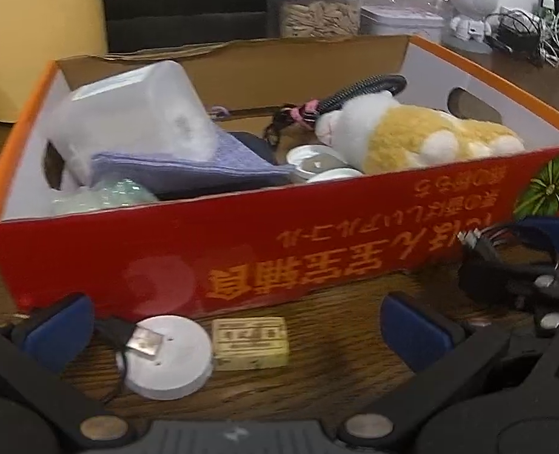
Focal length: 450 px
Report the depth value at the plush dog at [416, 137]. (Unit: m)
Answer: 0.223 m
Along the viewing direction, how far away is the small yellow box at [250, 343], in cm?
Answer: 18.5 cm
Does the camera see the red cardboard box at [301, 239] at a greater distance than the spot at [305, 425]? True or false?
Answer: true
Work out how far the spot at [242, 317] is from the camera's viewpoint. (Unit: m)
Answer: 0.195 m
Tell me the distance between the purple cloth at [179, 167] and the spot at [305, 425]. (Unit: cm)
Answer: 15.2 cm
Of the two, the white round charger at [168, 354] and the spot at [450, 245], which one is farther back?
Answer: the spot at [450, 245]
